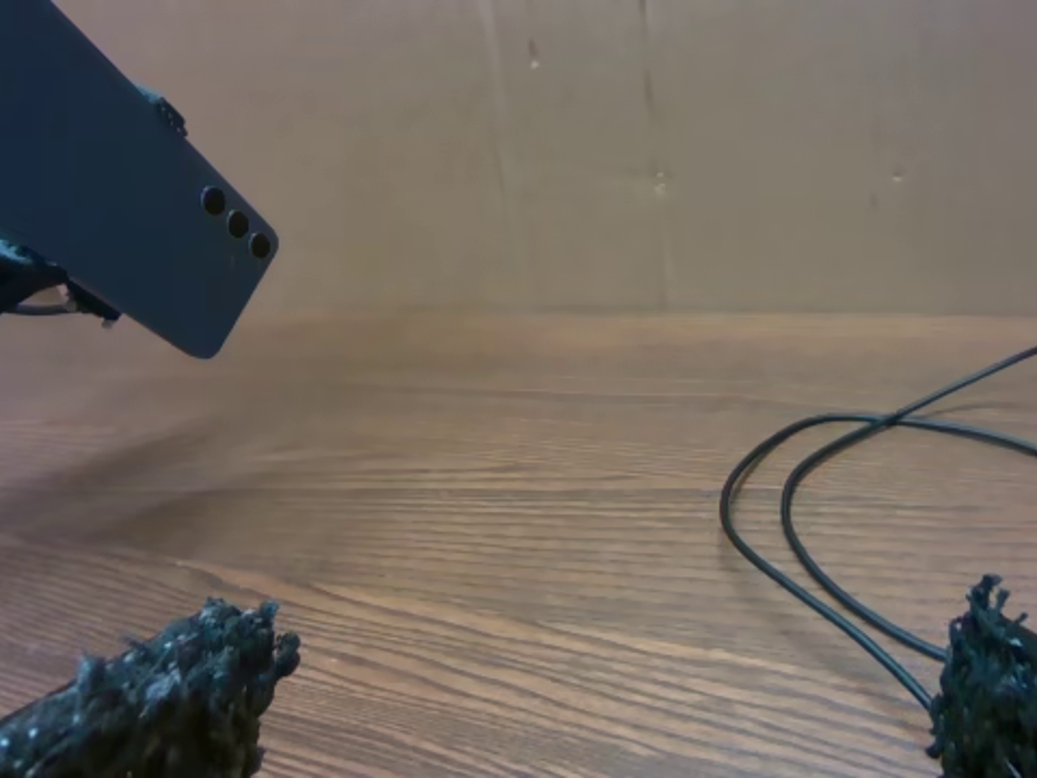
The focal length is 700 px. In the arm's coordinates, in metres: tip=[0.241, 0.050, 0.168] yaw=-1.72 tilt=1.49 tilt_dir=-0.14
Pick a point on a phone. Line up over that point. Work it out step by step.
Phone: at (89, 184)
Going straight down, the gripper lands: below the picture
Error right in the picture: about -0.201 m
Error up in the picture: about 0.202 m
Picture right, in the arm's axes = (cos(yaw), sin(yaw)) = (cos(-1.72), sin(-1.72)) = (-0.149, -0.989)
Picture up, in the arm's axes = (-sin(yaw), cos(yaw)) = (0.989, -0.149)
Move = error right * picture right + error up * picture up = -0.201 * (-0.149, -0.989) + 0.202 * (0.989, -0.149) = (0.230, 0.169) m
New position = tip + move = (0.241, 0.050) + (0.230, 0.169) = (0.471, 0.219) m
Distance to move = sqrt(0.230^2 + 0.169^2) = 0.285 m
Lined up before the move (within 0.02 m)? 0.285 >= 0.02, so no
